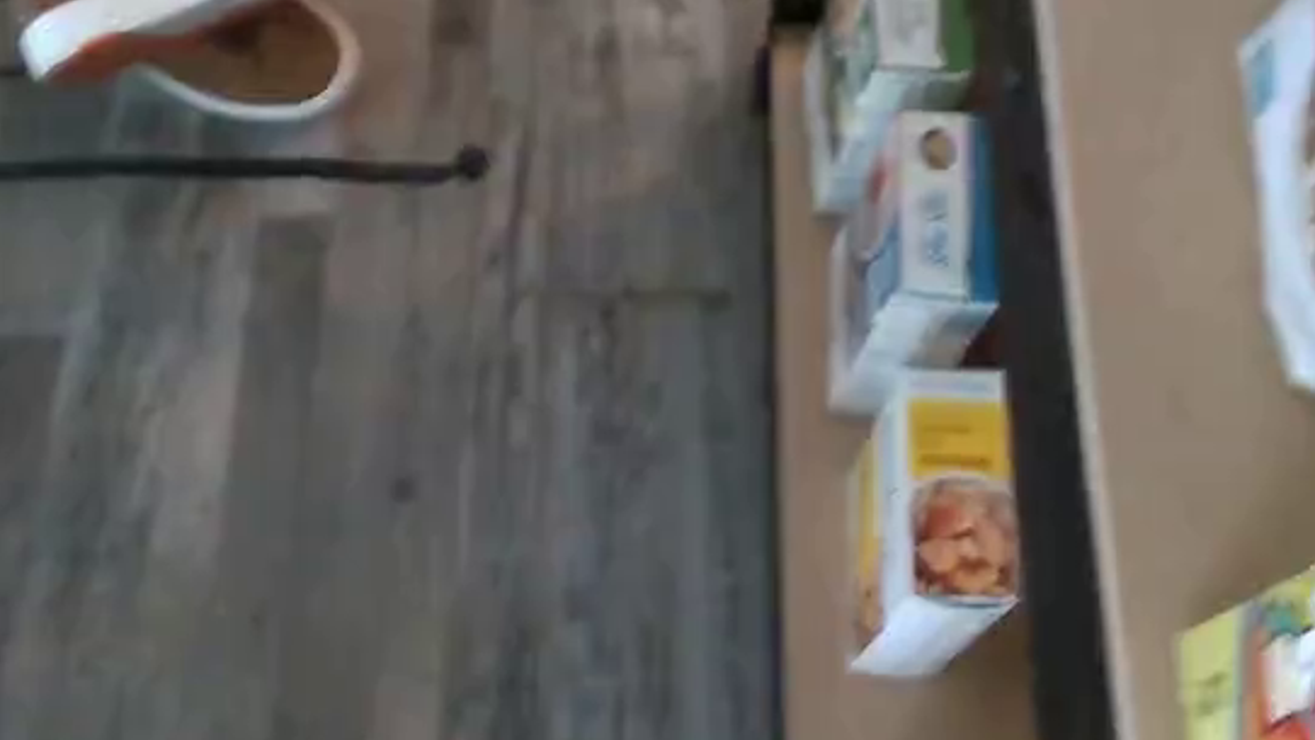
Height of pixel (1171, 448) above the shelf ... 0.000 m
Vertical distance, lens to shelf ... 0.319 m
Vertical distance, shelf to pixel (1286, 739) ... 0.049 m
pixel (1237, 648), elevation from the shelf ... 0.031 m
